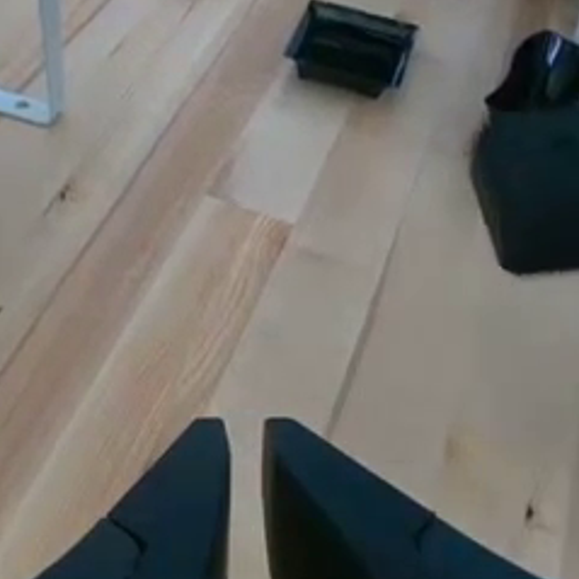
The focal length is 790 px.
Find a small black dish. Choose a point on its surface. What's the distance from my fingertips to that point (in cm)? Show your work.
Where the fingertips would meet: pixel (250, 460), depth: about 11.0 cm
Small black dish: pixel (352, 47), depth: about 42.4 cm
Forward = object depth - fingertip depth = 42.4 - 11.0 = 31.4 cm
Right of the fingertips: about 8.5 cm
Down from the fingertips: about -16.8 cm
Total distance = sqrt(forward^2 + right^2 + down^2) = sqrt(31.4^2 + 8.5^2 + (-16.8)^2) = 36.6 cm
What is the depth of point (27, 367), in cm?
30.3
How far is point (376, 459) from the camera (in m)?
0.288
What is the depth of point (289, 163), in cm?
38.4
